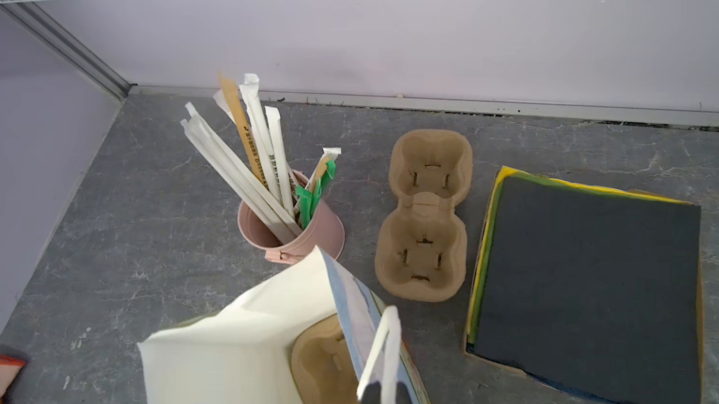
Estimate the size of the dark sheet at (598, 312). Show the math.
Physical size ~ 20.3 cm
Opposite edges: (584, 395), (619, 195)
Size in the image = sqrt((619 - 584)**2 + (395 - 195)**2) = 203 px
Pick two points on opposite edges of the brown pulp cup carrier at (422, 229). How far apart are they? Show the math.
Physical size ~ 21.1 cm
Opposite edges: (418, 300), (428, 129)
Size in the image = sqrt((428 - 418)**2 + (300 - 129)**2) = 171 px
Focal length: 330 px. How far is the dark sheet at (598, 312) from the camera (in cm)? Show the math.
Depth = focal length * physical size / size in the image = 330 * 20.3 / 203 = 33.0 cm
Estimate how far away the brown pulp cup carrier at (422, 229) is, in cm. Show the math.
Depth = focal length * physical size / size in the image = 330 * 21.1 / 171 = 40.7 cm
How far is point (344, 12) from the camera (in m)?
0.441
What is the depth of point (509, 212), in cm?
38.0
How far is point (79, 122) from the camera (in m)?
0.648
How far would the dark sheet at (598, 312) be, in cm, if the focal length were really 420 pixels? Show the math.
Depth = focal length * physical size / size in the image = 420 * 20.3 / 203 = 42.0 cm
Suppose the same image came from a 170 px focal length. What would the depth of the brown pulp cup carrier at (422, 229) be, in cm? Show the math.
Depth = focal length * physical size / size in the image = 170 * 21.1 / 171 = 21.0 cm
